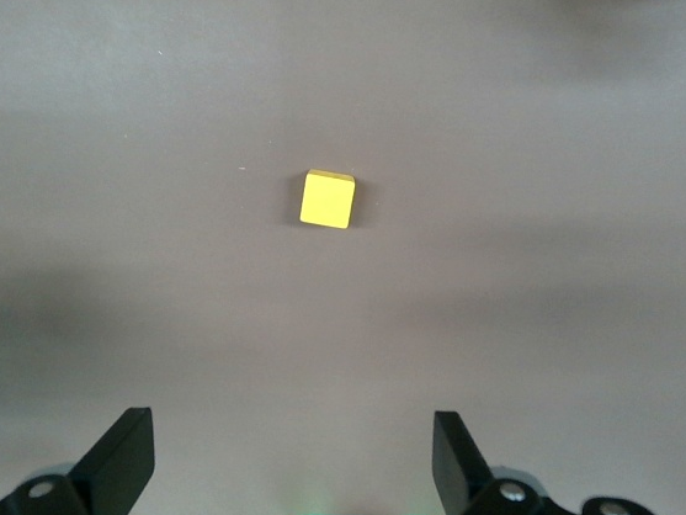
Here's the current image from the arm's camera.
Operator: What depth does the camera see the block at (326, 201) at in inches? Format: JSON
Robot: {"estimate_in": 18.7}
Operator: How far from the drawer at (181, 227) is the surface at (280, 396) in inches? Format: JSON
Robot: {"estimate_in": null}
